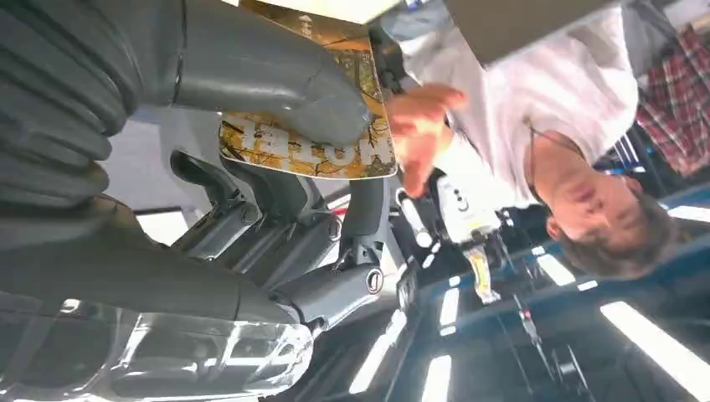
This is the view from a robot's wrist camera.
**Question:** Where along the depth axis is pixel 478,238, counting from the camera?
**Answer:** 6.8 ft

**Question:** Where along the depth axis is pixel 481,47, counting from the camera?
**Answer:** 0.8 ft

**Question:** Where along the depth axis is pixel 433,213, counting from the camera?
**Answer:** 7.5 ft

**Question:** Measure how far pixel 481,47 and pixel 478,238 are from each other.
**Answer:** 6.4 ft

